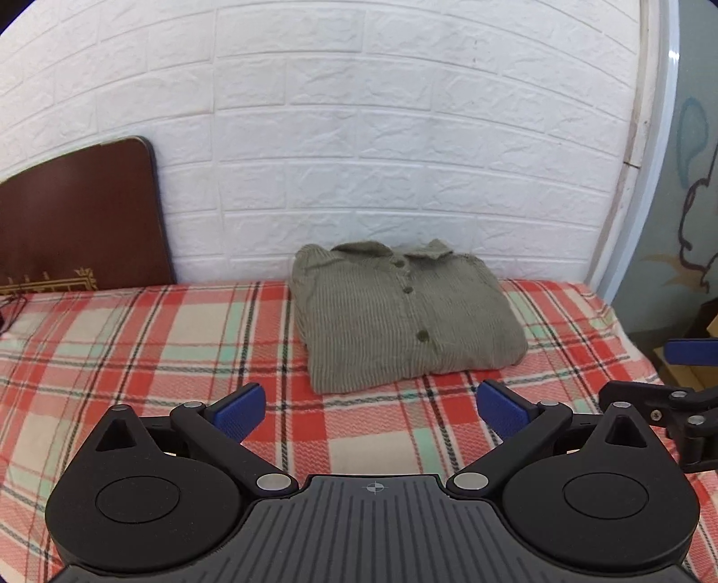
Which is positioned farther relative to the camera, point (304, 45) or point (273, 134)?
point (273, 134)

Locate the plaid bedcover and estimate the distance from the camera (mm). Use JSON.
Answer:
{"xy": [135, 341], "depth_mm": 366}

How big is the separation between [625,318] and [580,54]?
2.023ft

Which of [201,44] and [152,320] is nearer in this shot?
[201,44]

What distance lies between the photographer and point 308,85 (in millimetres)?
365

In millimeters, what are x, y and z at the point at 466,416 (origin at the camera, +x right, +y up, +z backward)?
(96, -115, -321)

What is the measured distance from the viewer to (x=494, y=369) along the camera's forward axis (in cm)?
36.6

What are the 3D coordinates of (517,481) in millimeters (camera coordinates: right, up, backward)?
(30, -37, -58)

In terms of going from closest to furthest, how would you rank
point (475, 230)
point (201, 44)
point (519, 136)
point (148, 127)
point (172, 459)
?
point (172, 459) → point (201, 44) → point (148, 127) → point (519, 136) → point (475, 230)

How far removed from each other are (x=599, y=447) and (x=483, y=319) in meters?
0.310

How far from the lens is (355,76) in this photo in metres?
0.365

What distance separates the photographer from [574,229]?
0.538m

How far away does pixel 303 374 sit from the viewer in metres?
0.357

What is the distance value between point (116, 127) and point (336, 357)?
0.464 m

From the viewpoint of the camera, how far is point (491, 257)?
55.3 cm

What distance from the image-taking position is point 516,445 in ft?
0.241

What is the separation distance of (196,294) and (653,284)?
97.1cm

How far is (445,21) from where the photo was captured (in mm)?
322

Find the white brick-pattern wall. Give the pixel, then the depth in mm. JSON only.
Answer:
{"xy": [359, 135], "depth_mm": 415}
